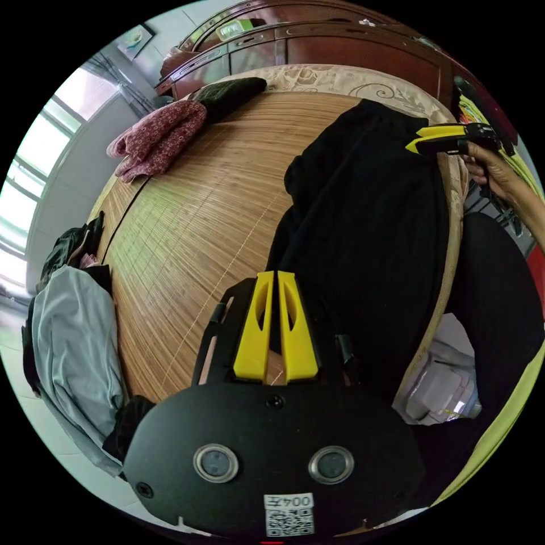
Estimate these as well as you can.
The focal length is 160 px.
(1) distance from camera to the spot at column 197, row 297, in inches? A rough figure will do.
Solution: About 9 inches
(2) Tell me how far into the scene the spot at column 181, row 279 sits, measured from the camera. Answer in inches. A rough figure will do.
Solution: About 10 inches
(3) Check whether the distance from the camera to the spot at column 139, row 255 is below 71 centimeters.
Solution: Yes
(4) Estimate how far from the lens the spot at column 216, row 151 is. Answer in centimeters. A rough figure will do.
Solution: About 32 centimeters
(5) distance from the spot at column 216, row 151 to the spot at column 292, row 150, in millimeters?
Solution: About 205 millimeters
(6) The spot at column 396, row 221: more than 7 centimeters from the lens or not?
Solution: Yes
